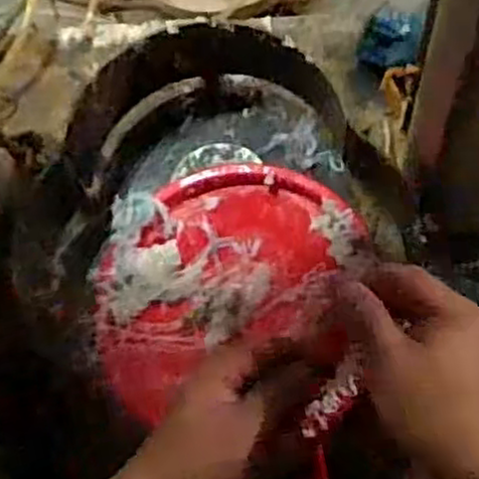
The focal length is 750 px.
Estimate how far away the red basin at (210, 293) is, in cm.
78.7
